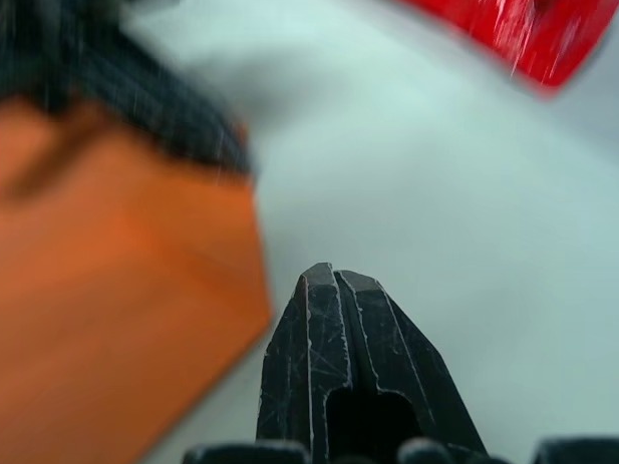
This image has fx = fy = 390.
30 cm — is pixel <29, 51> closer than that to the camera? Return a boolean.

True

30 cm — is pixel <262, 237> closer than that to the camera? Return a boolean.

True

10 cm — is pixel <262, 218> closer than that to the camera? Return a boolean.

False

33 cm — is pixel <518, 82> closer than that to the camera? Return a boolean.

True

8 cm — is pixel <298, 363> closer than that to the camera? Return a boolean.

True

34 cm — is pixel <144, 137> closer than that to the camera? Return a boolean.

True

